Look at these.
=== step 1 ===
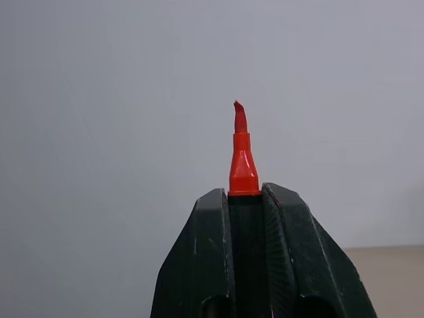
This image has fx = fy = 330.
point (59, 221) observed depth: 80.0 centimetres
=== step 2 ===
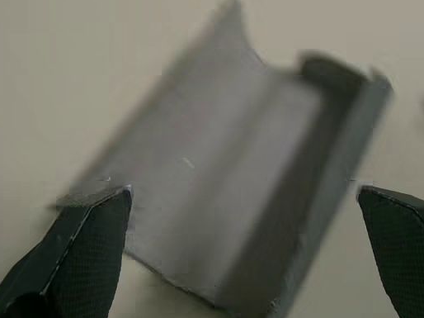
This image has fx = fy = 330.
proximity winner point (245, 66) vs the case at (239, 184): the case at (239, 184)
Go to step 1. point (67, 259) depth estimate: 81.2 centimetres
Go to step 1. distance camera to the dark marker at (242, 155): 10.4 centimetres
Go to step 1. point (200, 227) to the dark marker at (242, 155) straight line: 3.7 centimetres
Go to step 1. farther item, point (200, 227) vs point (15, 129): point (15, 129)
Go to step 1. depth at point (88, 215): 77.6 centimetres
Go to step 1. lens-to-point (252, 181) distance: 10.0 centimetres
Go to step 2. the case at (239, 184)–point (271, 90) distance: 6.7 centimetres
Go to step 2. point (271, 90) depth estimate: 20.8 centimetres
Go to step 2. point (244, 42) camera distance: 22.4 centimetres
